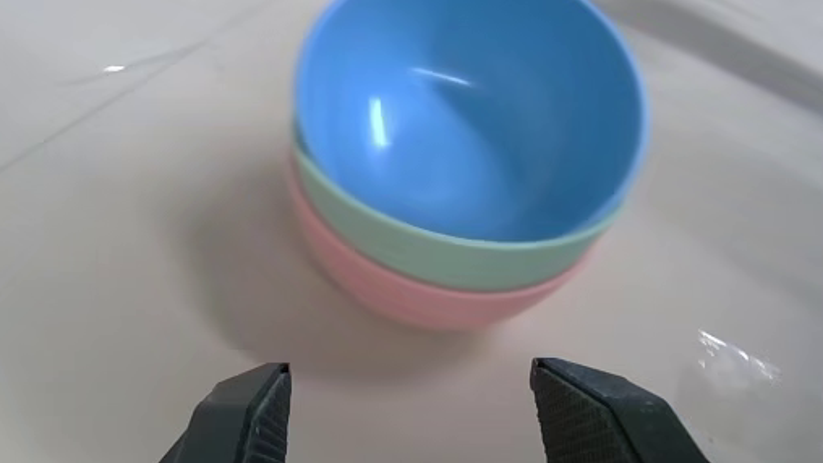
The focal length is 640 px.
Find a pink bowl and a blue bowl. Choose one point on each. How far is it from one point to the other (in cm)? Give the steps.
Pink bowl: pixel (425, 306), depth: about 23.3 cm
Blue bowl: pixel (472, 101), depth: about 29.5 cm
Offset in the image plane: about 10.2 cm
Depth offset = 29.5 - 23.3 = 6.2 cm
Total distance = sqrt(offset in the image plane^2 + depth offset^2) = sqrt(10.2^2 + 6.2^2) = 11.9 cm
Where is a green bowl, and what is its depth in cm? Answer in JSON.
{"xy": [443, 259], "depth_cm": 21.2}
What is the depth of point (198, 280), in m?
0.281
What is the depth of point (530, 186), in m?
0.283
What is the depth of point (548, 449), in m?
0.099
